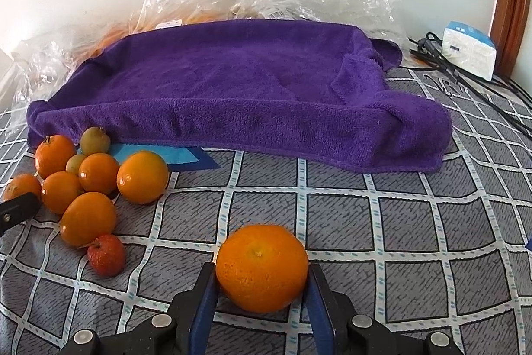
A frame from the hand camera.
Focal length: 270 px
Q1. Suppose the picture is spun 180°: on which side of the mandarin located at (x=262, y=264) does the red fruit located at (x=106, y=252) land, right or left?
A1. right

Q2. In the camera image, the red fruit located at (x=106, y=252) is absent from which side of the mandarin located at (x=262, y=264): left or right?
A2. right

